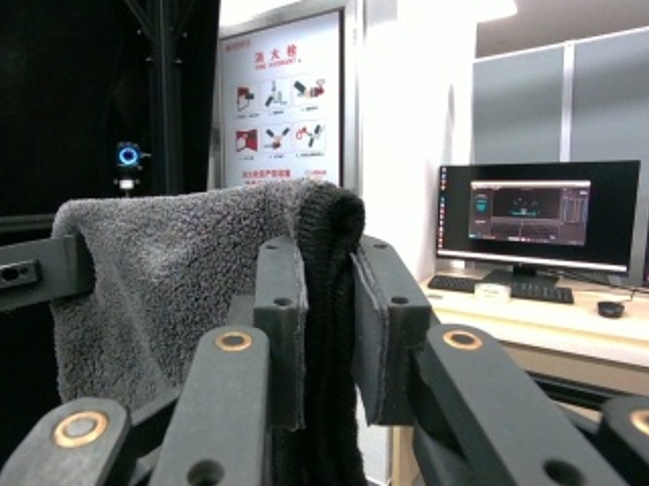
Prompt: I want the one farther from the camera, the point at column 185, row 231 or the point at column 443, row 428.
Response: the point at column 185, row 231

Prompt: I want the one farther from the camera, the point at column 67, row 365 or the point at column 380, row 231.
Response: the point at column 380, row 231

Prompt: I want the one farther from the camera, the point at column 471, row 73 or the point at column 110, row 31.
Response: the point at column 471, row 73

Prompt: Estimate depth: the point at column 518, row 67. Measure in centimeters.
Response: 178 centimeters

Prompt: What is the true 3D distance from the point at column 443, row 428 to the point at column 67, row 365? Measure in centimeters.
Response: 17 centimeters

